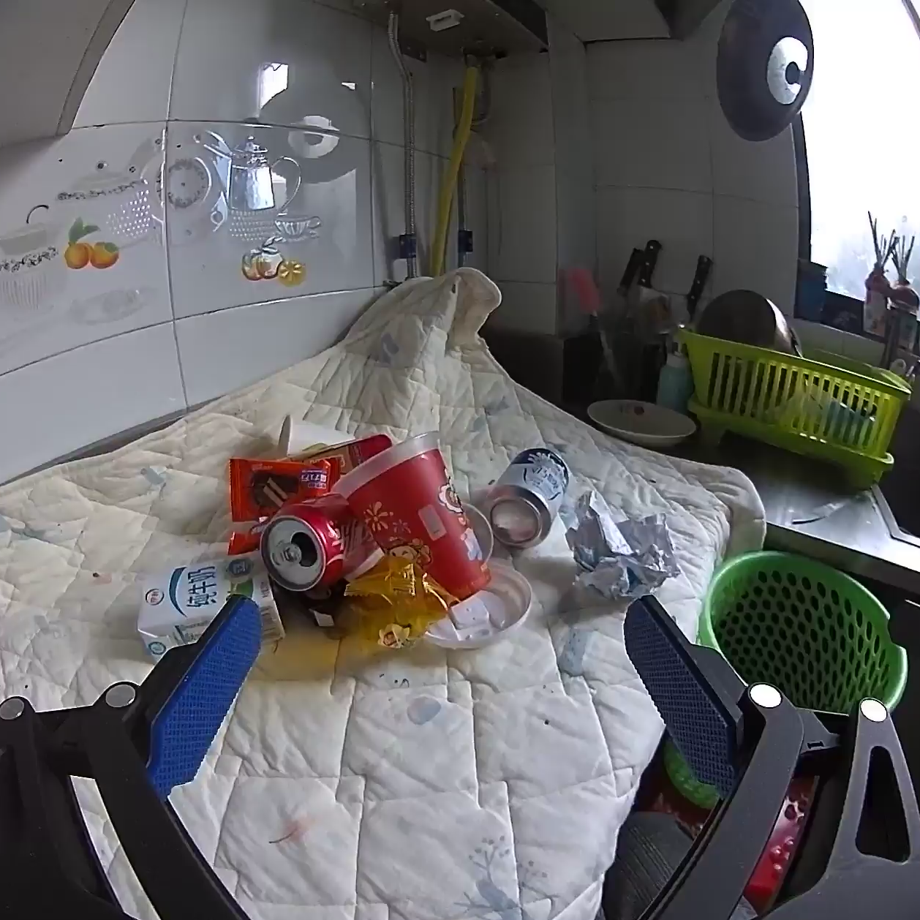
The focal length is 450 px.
Input: To increase the gap between the orange snack pack and the white lid by moving only the orange snack pack, do I sweep it left or right in the image?
Output: left
Input: If a divider were set up midway between the red cola can @ [301, 542] and the white lid, which compartment would the red cola can @ [301, 542] end up in, from the camera's view: right or left?
Output: left
Input: To centre the orange snack pack in the frame, would a left or right pan of the camera help?
Output: left
